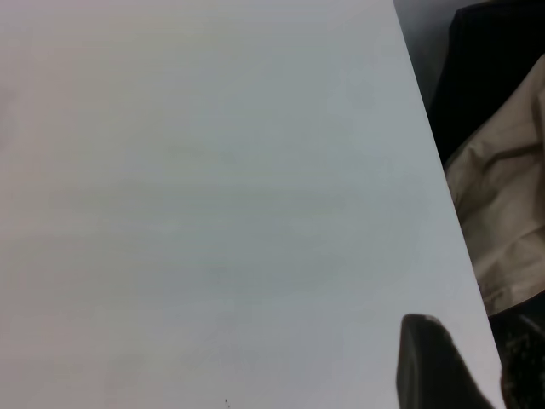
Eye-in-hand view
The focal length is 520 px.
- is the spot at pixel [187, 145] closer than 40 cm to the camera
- no
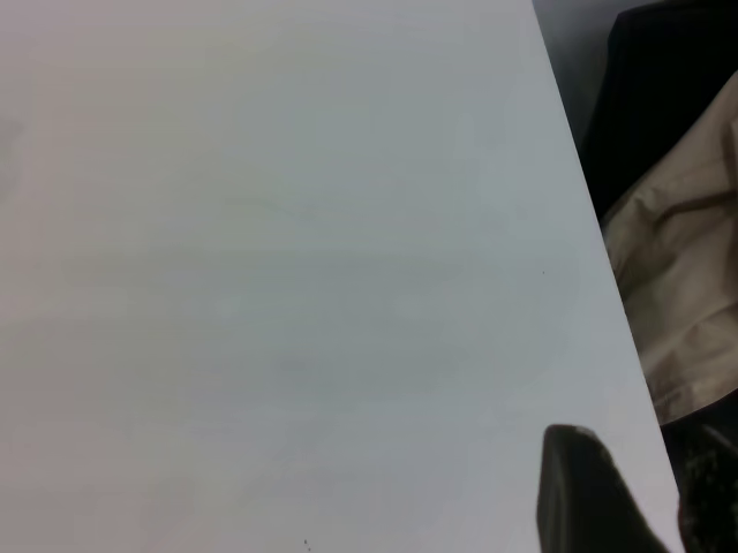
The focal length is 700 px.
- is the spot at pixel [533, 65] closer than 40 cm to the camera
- no
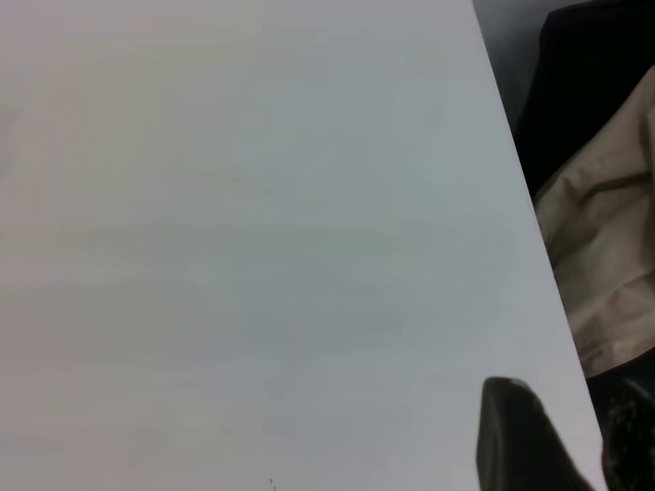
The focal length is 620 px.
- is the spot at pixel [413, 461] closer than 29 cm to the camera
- no
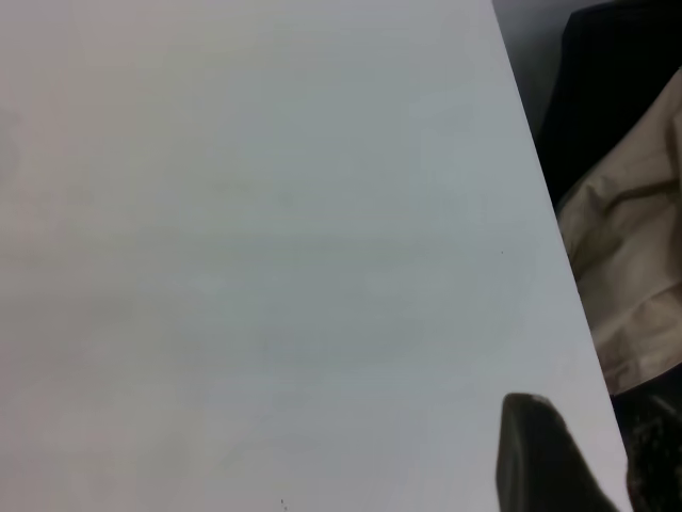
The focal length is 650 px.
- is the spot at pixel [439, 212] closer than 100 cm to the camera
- yes
